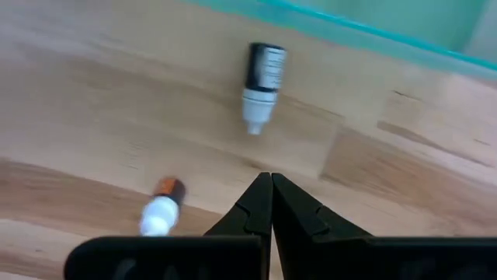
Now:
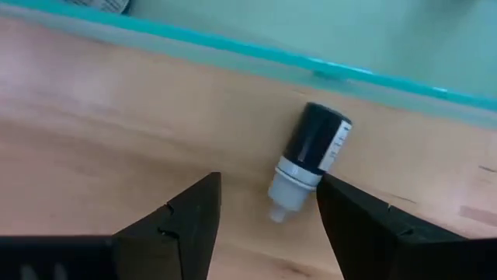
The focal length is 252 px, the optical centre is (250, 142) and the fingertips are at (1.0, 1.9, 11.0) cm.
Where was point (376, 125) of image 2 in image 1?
[311, 54]
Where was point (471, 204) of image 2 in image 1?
[387, 119]
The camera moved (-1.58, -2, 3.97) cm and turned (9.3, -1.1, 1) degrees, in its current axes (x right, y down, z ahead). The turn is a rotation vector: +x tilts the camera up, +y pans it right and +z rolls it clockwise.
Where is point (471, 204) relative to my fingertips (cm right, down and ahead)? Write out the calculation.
In image 1: (387, 119)
Lens distortion: small
Corrected for the turn = (387, 119) rotated by (-9.3, 1.1, -1) degrees = (393, 158)
Disparity in x = 393 - 471 = -78 px
Pixels from centre = 393 - 250 = 143 px
Depth = (focal length * move right - pixels from centre * move ahead) / disparity = (252 * (-1.58) - 143 * 3.97) / (-78) = (-398.16 - 567.71) / (-78) = -965.87 / (-78) = 12.4 cm
Right of the camera = (x - centre x) * depth / focal length = (471 - 250) * 12.4 / 252 = 10.9 cm
Down from the camera = (y - centre y) * depth / focal length = (204 - 142) * 12.4 / 252 = 3.1 cm
From the fingertips = (right, down, depth) - fingertips = (10.9, 3.1, 12.4) - (1.0, 1.9, 11.0) = (9.9, 1.2, 1.4) cm
Is that point where the fingertips would close? no
